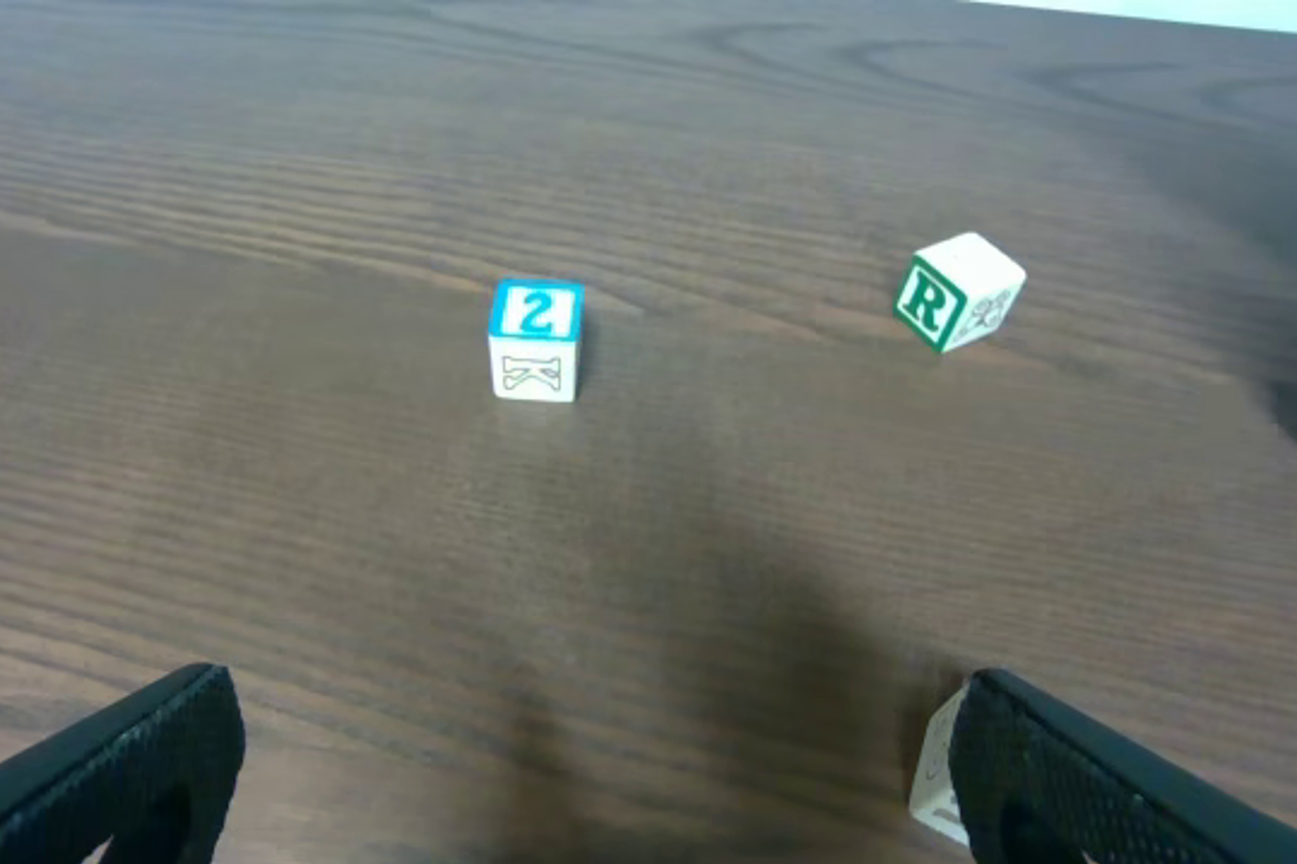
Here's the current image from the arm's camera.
**The block near x=934, y=805 and the cube near x=961, y=287: which of them is farther from the lens?
(a) the block
(b) the cube**
b

**Tell me the distance between the cube near x=961, y=287 and the block near x=934, y=805.
(a) 4 inches
(b) 11 inches
(c) 7 inches**
c

**Is the cube near x=961, y=287's width under 4.2 inches?
(a) Yes
(b) No**
a

